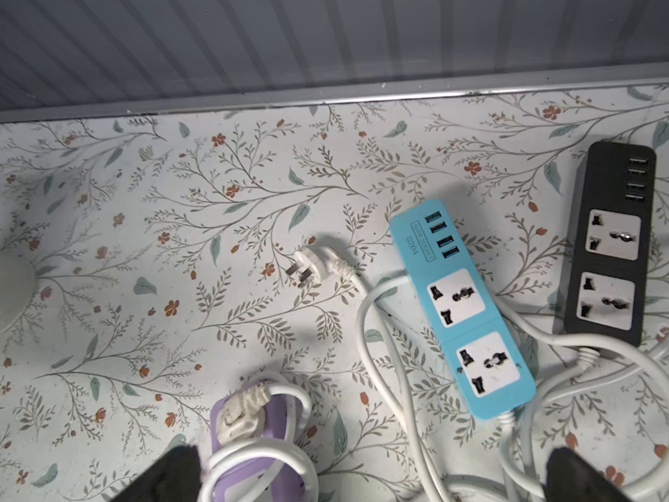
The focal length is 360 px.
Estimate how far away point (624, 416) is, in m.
0.254
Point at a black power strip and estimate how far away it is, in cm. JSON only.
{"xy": [610, 212], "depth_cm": 27.3}
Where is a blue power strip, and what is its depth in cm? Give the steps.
Pixel: (476, 340)
Edges: (431, 324), (491, 294)
Size in the image = sqrt((491 - 431)^2 + (324 - 294)^2) = 67 px
Physical size: about 4.9 cm
Distance from the camera = focal length * physical size / size in the image = 360 * 4.9 / 67 = 26.3 cm
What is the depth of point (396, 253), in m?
0.331
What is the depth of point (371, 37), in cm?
37.9
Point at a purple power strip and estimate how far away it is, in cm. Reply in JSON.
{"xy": [286, 487], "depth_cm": 23.7}
